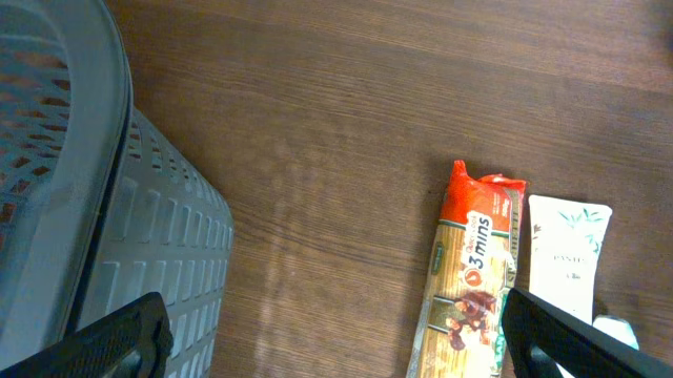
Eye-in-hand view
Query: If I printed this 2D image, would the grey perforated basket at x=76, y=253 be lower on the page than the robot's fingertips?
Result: No
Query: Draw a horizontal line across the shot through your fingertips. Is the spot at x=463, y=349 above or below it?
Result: Below
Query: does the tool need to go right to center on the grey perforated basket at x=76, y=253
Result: No
